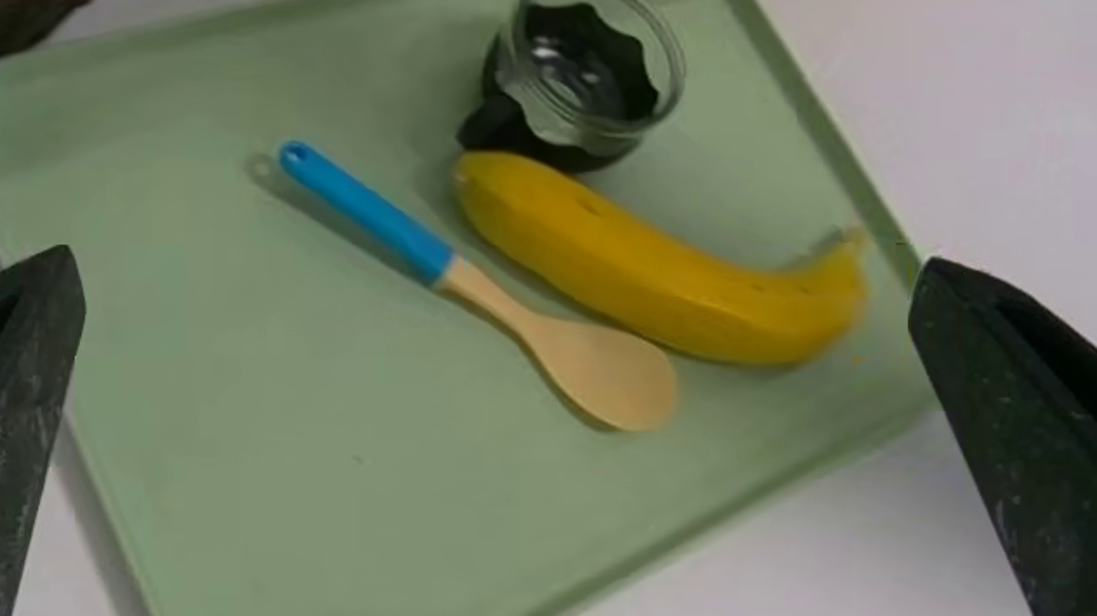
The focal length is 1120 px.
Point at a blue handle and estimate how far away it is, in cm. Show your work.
Pixel: (311, 169)
Edges: (285, 144), (444, 270)
Size in the image = √((444 − 285)² + (270 − 144)²) = 203 px
Physical size ≈ 7.7 cm
Depth = focal length × physical size / size in the image = 1120 × 7.7 / 203 = 42.5 cm
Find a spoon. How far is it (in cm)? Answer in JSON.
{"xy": [604, 368], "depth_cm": 44.0}
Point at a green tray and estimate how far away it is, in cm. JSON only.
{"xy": [374, 511], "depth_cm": 39.5}
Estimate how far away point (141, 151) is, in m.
0.422
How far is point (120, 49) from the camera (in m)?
0.433
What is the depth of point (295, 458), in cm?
39.3
